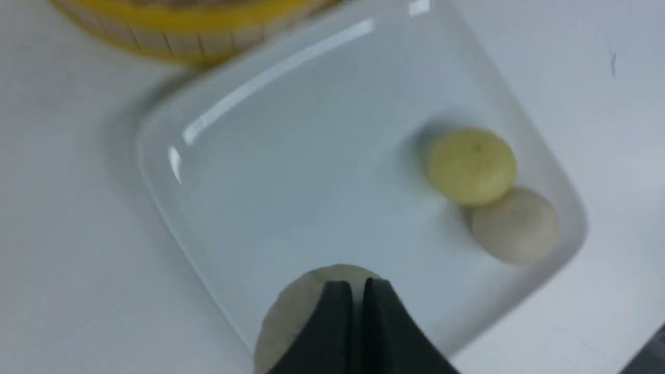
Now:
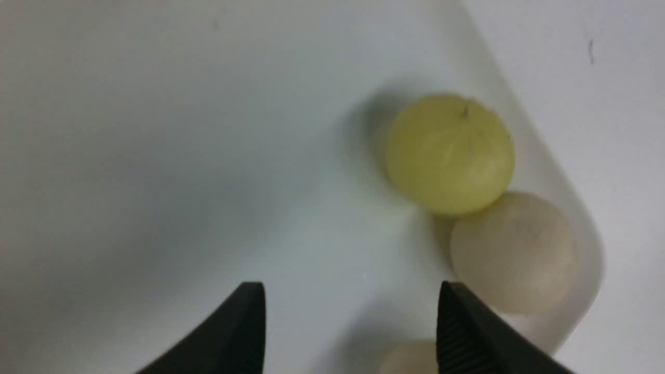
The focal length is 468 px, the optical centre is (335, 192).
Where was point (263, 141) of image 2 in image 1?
[351, 165]
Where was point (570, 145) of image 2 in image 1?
[579, 137]
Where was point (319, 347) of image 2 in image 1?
hidden
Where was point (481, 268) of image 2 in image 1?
[488, 239]
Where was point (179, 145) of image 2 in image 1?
[304, 174]
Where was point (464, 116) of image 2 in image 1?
[477, 149]
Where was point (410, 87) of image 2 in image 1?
[449, 113]
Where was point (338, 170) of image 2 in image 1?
[399, 177]
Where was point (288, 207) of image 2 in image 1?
[368, 204]
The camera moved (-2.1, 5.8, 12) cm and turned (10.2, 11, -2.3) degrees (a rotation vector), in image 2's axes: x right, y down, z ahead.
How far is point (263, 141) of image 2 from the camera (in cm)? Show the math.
Match in image 1: (351, 165)
Lens distortion: small
With the camera's turn undone = (351, 165) rotated by (-10.2, -11, 2.3) degrees = (260, 248)
Parallax in y = 248 − 141 = 107 px
Pixels from centre = 248 − 192 = 56 px
Depth = (focal length × move down − pixels from centre × move ahead) ÷ parallax = (468 × 5.8 − 56 × 12) ÷ 107 = (2714.4 − 672) ÷ 107 = 2042.4 ÷ 107 = 19.1 cm
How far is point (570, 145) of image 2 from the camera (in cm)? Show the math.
Match in image 1: (579, 137)
Lens distortion: small
With the camera's turn undone = (579, 137) rotated by (-10.2, -11, 2.3) degrees = (473, 229)
Parallax in x = 473 − 570 = -97 px
Pixels from centre = 473 − 335 = 138 px
Depth = (focal length × move right − pixels from centre × move ahead) ÷ parallax = (468 × (-2.1) − 138 × 12) ÷ (-97) = (-982.8 − 1656) ÷ (-97) = -2638.8 ÷ (-97) = 27.2 cm
